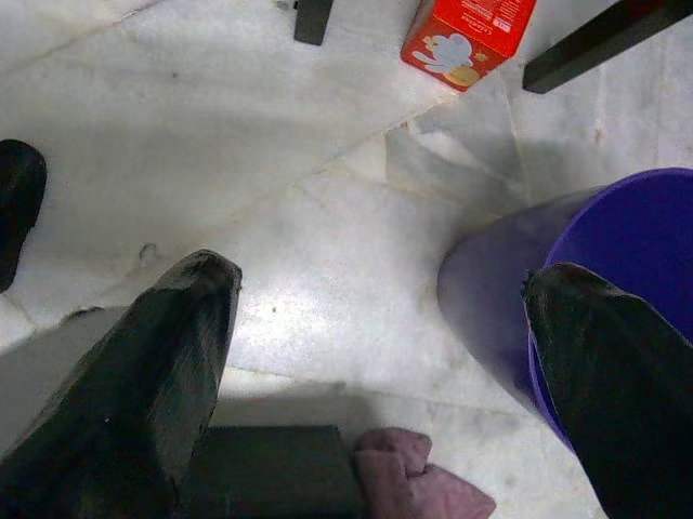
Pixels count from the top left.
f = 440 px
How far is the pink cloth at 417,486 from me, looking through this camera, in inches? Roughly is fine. 23 in
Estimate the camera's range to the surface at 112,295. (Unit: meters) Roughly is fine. 0.57 m
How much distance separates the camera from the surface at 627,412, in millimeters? 70 mm
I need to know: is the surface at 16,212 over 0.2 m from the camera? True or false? true
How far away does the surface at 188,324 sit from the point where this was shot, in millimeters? 71 mm
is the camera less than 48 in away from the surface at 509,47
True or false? true
